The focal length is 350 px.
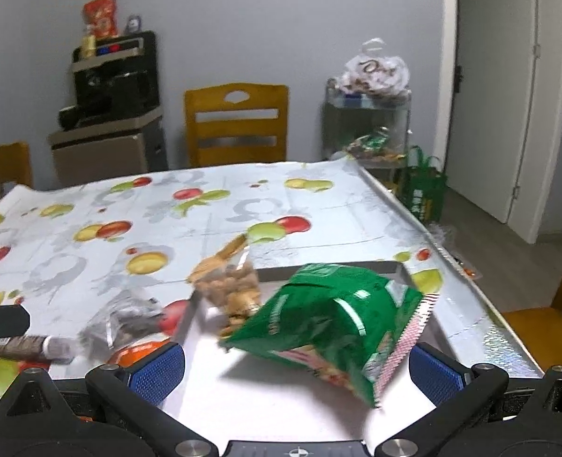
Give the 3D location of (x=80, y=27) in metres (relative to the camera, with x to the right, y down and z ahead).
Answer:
(-0.943, -0.962, 1.242)

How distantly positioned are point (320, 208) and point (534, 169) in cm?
207.8

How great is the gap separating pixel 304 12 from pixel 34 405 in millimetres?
1608

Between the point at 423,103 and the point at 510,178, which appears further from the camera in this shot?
the point at 510,178

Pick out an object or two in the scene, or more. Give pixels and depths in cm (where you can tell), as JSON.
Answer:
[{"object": "nut bag", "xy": [232, 290], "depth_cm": 28.5}, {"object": "tablecloth", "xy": [197, 212], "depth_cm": 55.2}, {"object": "green bag", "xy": [333, 320], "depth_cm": 20.3}, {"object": "tray", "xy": [403, 271]}, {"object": "silver-grey packet", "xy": [122, 318], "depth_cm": 28.4}]

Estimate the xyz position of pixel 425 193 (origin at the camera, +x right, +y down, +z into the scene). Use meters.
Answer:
(0.688, -0.178, 1.574)

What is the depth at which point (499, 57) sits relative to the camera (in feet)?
6.250

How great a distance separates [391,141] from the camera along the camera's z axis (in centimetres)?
145.9

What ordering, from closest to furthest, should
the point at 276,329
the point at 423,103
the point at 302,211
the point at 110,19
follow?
the point at 276,329, the point at 302,211, the point at 110,19, the point at 423,103

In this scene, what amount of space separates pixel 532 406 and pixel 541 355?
2.664 feet

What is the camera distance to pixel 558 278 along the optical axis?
1.552 metres

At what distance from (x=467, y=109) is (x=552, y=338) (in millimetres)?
2239

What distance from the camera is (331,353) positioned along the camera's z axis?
0.673ft

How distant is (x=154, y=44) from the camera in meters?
1.291

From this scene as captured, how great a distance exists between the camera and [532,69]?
5.444 feet

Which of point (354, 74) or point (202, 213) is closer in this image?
point (202, 213)

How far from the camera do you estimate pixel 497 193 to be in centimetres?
220.7

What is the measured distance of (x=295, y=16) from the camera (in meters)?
1.328
